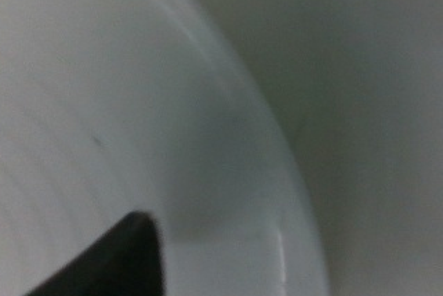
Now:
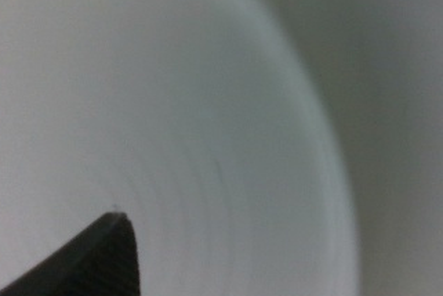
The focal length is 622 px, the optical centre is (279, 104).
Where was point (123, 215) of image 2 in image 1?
on the gripper
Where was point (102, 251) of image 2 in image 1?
on the gripper
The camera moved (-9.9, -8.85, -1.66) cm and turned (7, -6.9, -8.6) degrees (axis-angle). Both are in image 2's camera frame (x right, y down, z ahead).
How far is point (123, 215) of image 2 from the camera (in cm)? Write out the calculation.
In image 1: it moves with the camera, so can't triangulate
Depth ≈ 11.7 cm
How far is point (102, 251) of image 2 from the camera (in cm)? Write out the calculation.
In image 1: it moves with the camera, so can't triangulate
Depth ≈ 10.4 cm
